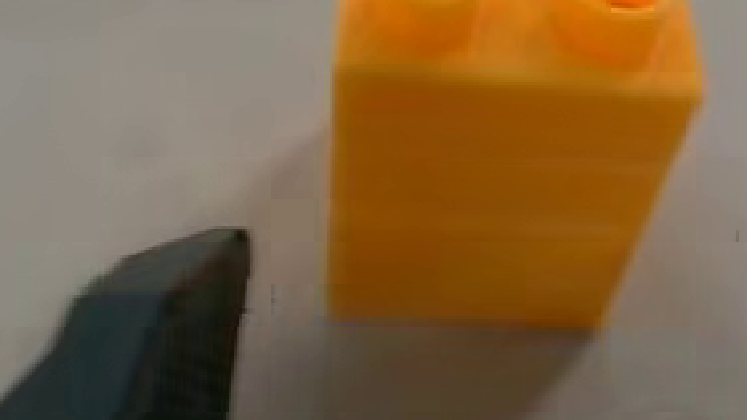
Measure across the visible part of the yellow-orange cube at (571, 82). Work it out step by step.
Real size ≈ 3.0 cm
Opposite edges: (334, 69), (700, 90)
Size in pixels = sqrt((700 - 334)^2 + (90 - 69)^2) = 367 px
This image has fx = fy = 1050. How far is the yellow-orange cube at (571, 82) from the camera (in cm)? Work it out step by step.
Distance = focal length * real size / size in pixels = 1050 * 3.0 / 367 = 8.6 cm
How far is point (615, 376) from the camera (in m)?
0.108
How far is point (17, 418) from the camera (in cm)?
6.6
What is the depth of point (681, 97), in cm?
8.7
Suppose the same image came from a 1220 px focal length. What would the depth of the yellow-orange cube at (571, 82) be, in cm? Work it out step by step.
Distance = focal length * real size / size in pixels = 1220 * 3.0 / 367 = 10.0 cm
